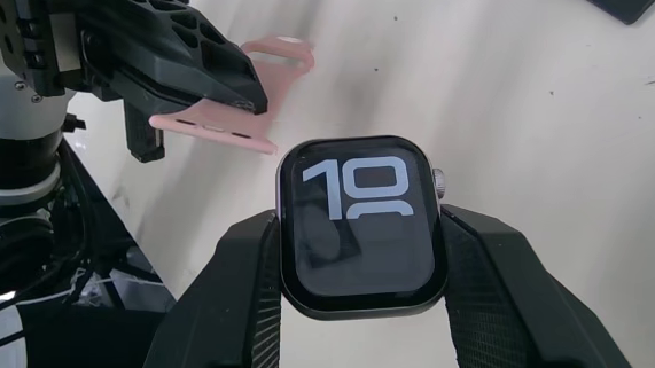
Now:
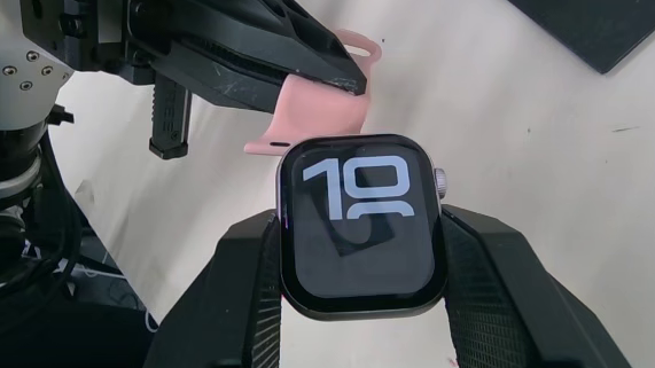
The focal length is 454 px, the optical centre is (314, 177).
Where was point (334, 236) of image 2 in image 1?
moved
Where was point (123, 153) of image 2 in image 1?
hidden
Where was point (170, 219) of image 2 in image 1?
[184, 217]
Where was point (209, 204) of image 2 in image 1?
[217, 202]
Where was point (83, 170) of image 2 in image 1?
[111, 172]
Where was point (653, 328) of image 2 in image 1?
[609, 315]
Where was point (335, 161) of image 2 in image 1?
moved
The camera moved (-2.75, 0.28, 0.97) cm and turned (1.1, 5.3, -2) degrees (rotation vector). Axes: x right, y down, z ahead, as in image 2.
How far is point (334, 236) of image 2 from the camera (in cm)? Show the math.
Same point in image 1: it moved, so can't triangulate
Depth by eye ≈ 9.4 cm
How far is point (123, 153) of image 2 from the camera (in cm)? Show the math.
Same point in image 1: hidden, so can't triangulate
Depth by eye ≈ 37.9 cm
